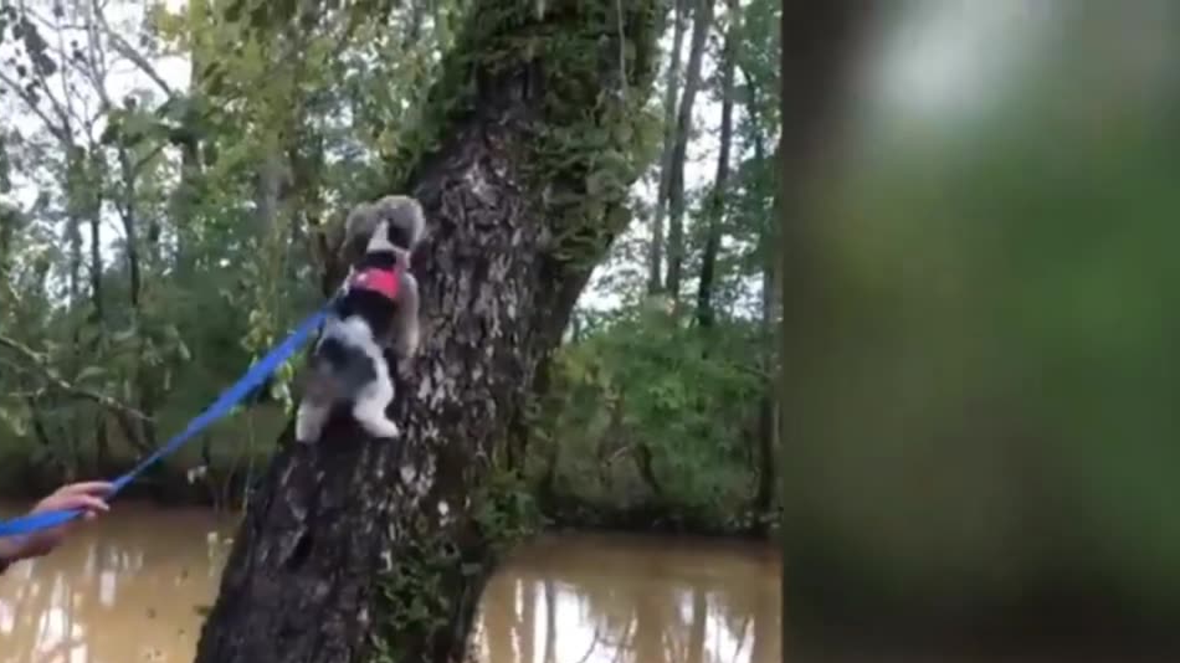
Prompt: What does the small fluffy dog near <367, 320> measure lengthwise? Tell me briefly.
Response: Lengthwise, the small fluffy dog near <367, 320> comes in at around 1.4 feet.

Prompt: Estimate depth: the blue leash near <185, 433>. Tell me briefly.
Response: Relative to the camera, the blue leash near <185, 433> sits at a depth of 9.4 feet.

Prompt: Tell me the width of the small fluffy dog near <367, 320> in the real world. Tell me briefly.
Response: The physical width of the small fluffy dog near <367, 320> comes out to 0.5 feet.

